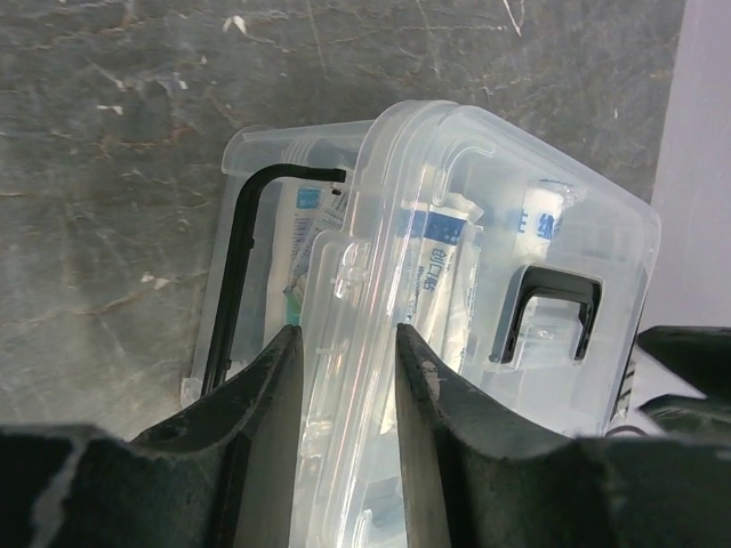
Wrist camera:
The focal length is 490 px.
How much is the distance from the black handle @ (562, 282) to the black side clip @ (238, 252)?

13.3 centimetres

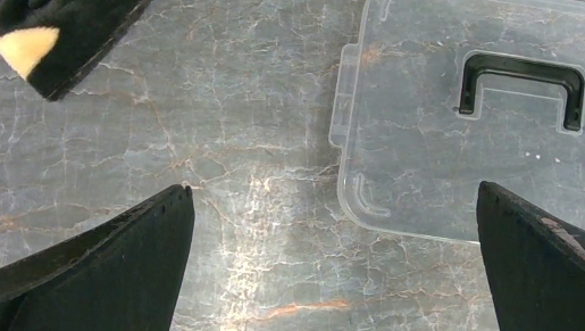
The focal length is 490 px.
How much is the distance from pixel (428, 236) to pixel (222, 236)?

13.9 centimetres

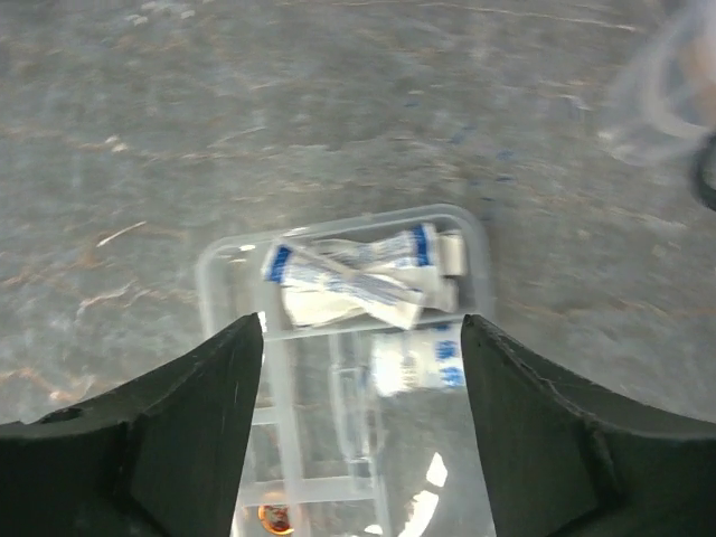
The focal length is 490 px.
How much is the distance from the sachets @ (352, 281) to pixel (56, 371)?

21.2 centimetres

